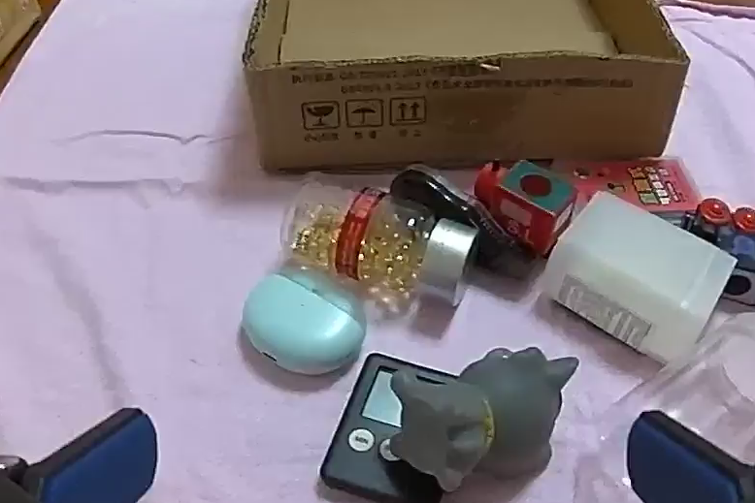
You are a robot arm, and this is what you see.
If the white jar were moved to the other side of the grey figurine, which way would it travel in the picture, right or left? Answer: left
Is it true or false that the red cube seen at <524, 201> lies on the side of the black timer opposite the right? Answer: false
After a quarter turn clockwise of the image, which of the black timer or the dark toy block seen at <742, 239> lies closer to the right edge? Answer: the dark toy block
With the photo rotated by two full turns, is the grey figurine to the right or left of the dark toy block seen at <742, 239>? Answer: left
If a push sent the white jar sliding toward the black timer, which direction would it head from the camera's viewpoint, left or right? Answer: left
